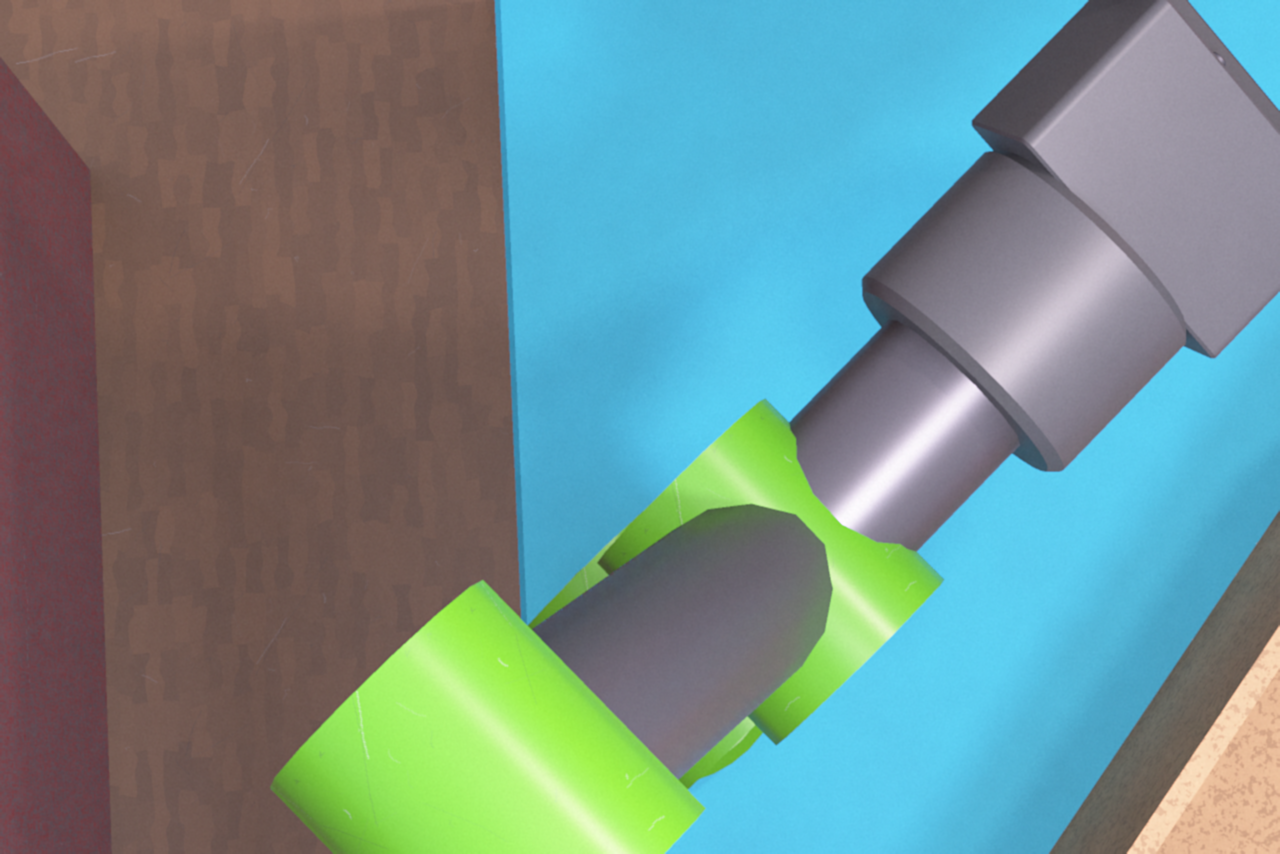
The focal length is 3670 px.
Operator: Along the viewing direction, how far away is the spot at pixel (1270, 558)?
Robot: about 119.8 centimetres
Operator: How far from the camera would you say the spot at pixel (1214, 325) is?
Robot: about 97.2 centimetres
Operator: Kindly provide the distance between the spot at pixel (1214, 325) and the spot at pixel (1271, 797).
Robot: about 31.8 centimetres
Operator: Which one's further back, the spot at pixel (1099, 845) or the spot at pixel (885, 497)?
Robot: the spot at pixel (1099, 845)
Operator: What depth would a depth sensor at the camera report for the spot at pixel (1132, 505)?
Robot: about 125.7 centimetres
